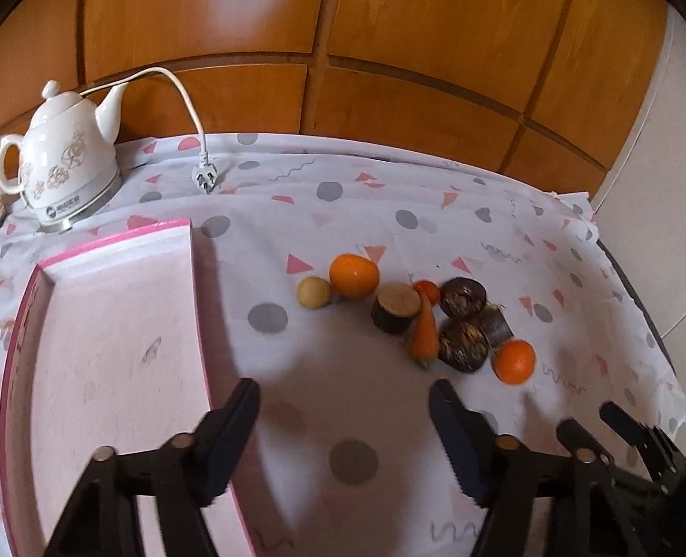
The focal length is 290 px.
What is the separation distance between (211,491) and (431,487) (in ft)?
0.490

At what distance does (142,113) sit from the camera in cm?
31.7

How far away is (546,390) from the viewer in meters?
0.215

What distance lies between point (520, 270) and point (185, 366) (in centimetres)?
38.9

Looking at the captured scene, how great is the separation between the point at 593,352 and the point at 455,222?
0.846 ft

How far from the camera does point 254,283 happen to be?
0.764ft

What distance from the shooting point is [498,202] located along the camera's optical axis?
396mm

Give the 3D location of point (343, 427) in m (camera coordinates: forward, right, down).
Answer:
(0.168, 0.000, 0.094)

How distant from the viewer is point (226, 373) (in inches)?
6.90

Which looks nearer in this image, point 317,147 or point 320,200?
point 320,200

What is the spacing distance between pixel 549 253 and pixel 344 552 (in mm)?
482

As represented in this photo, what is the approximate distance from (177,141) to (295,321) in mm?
342

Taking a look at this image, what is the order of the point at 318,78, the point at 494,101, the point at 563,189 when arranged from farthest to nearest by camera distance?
the point at 563,189
the point at 494,101
the point at 318,78

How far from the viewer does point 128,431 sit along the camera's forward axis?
5.14 inches

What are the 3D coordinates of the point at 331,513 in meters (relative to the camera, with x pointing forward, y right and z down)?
(0.128, -0.007, 0.133)

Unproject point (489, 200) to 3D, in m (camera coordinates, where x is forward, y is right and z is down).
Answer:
(0.393, 0.221, -0.123)

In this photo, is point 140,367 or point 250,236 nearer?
point 140,367

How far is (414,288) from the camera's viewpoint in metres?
0.242

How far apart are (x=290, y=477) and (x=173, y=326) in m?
0.135

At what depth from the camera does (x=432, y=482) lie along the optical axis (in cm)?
14.8

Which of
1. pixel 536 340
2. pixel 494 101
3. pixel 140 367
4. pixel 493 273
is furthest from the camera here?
pixel 494 101

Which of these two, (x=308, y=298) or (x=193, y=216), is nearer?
(x=308, y=298)

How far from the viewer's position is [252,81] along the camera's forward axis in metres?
0.334
